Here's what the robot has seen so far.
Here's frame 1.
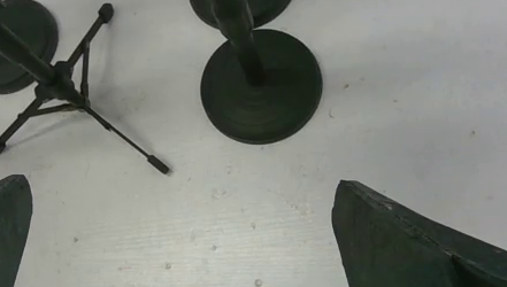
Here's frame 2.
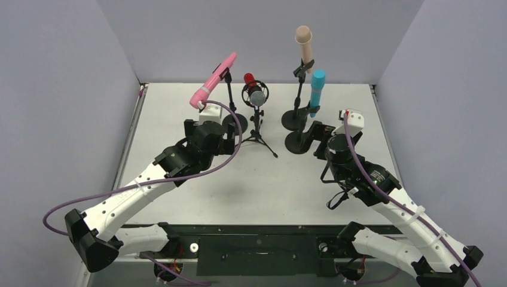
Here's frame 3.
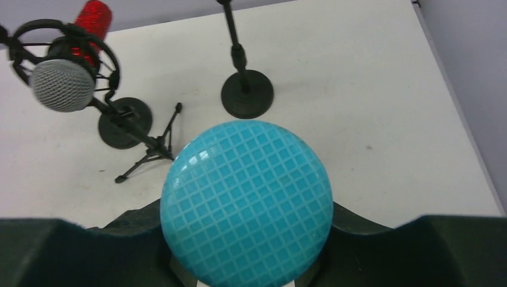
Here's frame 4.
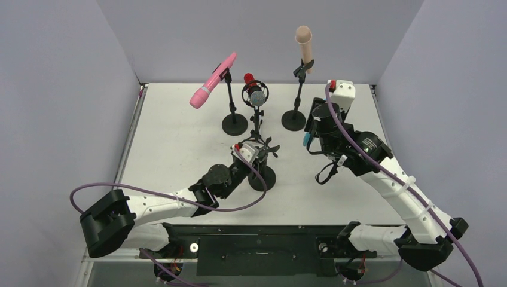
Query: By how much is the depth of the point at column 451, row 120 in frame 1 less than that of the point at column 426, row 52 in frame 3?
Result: 4.2 in.
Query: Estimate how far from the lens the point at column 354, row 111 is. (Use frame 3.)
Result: 20.1 in.
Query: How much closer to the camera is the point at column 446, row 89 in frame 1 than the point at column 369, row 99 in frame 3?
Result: 3.1 in.
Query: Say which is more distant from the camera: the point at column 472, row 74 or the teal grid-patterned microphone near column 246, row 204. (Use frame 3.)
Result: The point at column 472, row 74.
